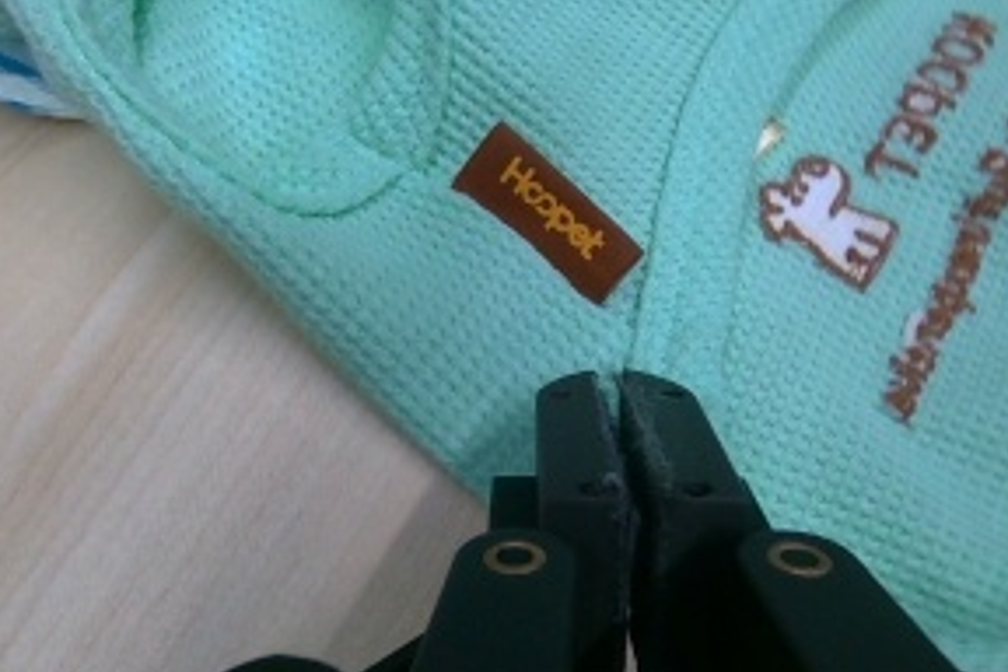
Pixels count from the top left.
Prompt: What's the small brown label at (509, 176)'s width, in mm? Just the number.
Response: 10

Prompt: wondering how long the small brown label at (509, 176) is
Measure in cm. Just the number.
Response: 2.8

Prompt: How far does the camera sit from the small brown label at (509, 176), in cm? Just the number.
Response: 10.8

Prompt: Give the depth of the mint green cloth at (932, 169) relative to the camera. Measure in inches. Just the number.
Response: 4.9

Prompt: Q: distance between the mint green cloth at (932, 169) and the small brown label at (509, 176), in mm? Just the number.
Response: 71

